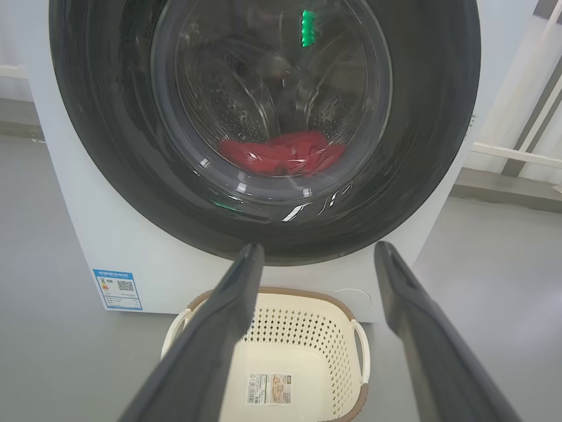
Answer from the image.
Question: Given the surface at 428,77 and the surface at 530,245, return the one farther from the camera.
Answer: The surface at 530,245

Question: Given the surface at 55,299 and the surface at 495,191, return the one farther from the camera.
Answer: The surface at 495,191

Question: Given the surface at 530,186 and the surface at 61,345, return the one farther from the camera.
Answer: The surface at 530,186

